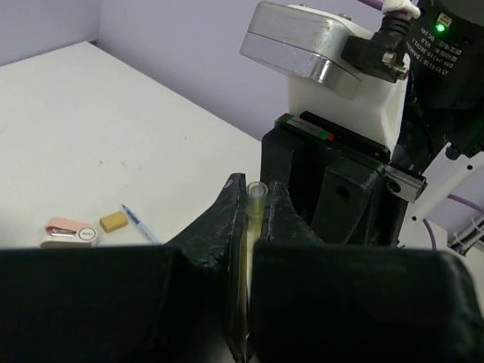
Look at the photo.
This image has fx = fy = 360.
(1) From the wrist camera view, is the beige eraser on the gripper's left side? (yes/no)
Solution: yes
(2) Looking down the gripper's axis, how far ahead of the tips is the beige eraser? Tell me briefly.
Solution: Roughly 16.4 cm.
